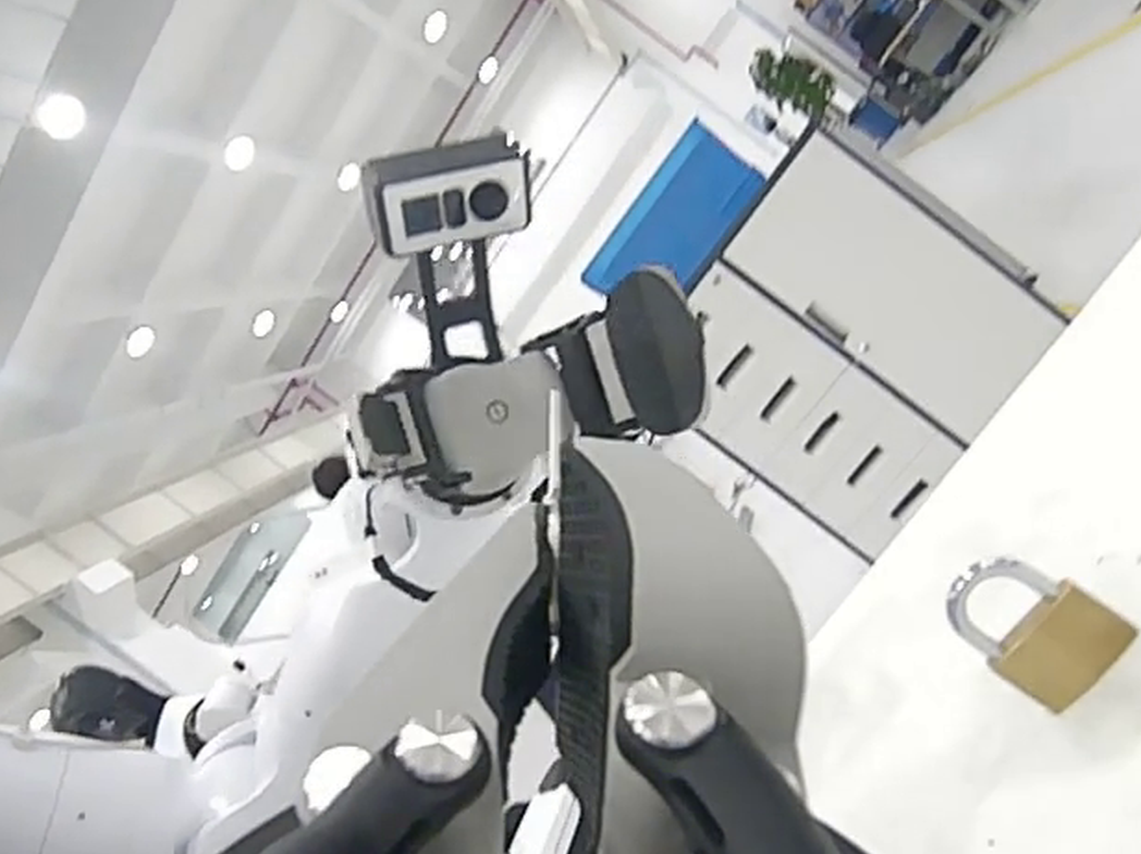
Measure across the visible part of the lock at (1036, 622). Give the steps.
Physical size ≈ 4.4 cm
Edges: (999, 675), (1067, 579)
Size in pixels = √((1067 - 999)² + (675 - 579)²) = 118 px
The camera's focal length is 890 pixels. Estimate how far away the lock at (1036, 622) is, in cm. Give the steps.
Distance from the camera = focal length × physical size / size in pixels = 890 × 4.4 / 118 = 33.2 cm
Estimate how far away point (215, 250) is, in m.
5.39
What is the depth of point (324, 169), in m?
5.76
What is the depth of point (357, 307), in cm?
694.1
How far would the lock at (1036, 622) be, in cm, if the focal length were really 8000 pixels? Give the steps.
Distance from the camera = focal length × physical size / size in pixels = 8000 × 4.4 / 118 = 298.3 cm
